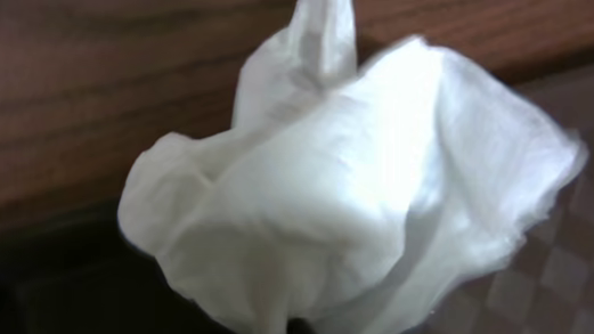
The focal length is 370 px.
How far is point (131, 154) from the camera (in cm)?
11.0
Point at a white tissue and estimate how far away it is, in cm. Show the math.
Location: (322, 216)
Opposite edges: (237, 92), (438, 299)
Span in pixels = √((438 - 237)² + (299 - 92)²) = 289 px
True span ≈ 8.3 cm
Distance = focal length × true span / span in pixels = 370 × 8.3 / 289 = 10.6 cm
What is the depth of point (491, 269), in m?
0.106
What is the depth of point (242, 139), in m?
0.101
